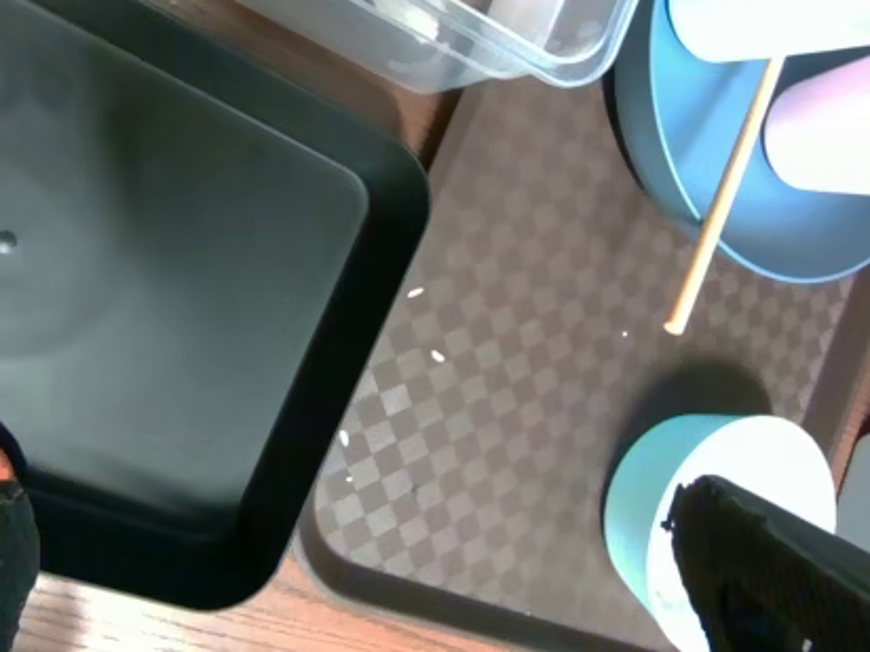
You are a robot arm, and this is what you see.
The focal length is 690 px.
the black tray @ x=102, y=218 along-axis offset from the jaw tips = 17.2 centimetres.
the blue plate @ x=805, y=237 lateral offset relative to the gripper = 23.6 centimetres to the right.
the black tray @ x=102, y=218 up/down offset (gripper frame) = 2.3 centimetres down.
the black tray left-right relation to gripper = Left.
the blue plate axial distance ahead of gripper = 25.5 centimetres.
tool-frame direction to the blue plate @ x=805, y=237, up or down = Down.
